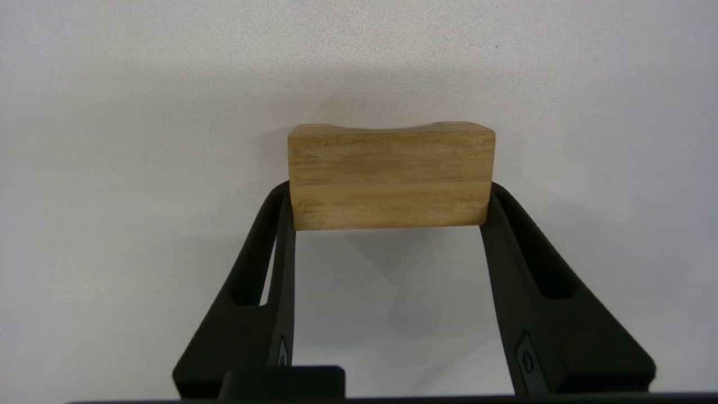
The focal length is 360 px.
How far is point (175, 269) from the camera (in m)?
0.137
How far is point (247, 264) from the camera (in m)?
0.096
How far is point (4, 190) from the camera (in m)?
0.123
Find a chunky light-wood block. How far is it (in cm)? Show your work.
Pixel: (387, 177)
Edge pixels: (289, 177), (491, 173)
Span in the image = sqrt((491 - 289)**2 + (177 - 173)**2) = 202 px
Real span ~ 6.2 cm
Depth = focal length * real span / span in the image = 360 * 6.2 / 202 = 11.0 cm
